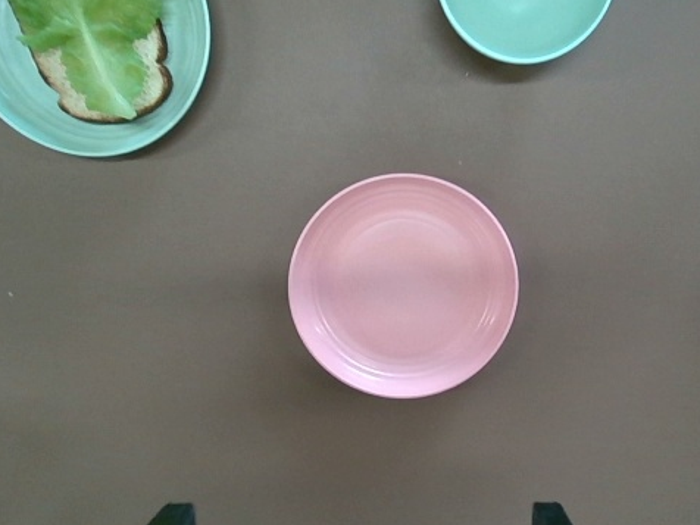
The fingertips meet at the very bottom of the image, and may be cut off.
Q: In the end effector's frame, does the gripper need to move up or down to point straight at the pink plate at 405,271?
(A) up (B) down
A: A
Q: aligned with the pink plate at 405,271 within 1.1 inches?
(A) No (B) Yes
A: A
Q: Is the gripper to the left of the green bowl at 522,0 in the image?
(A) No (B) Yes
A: B
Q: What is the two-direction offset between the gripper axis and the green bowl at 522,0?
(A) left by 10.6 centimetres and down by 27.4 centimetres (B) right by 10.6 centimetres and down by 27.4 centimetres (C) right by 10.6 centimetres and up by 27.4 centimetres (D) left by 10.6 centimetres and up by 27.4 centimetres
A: C
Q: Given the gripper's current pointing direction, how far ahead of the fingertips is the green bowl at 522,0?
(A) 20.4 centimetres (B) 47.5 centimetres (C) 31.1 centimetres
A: C
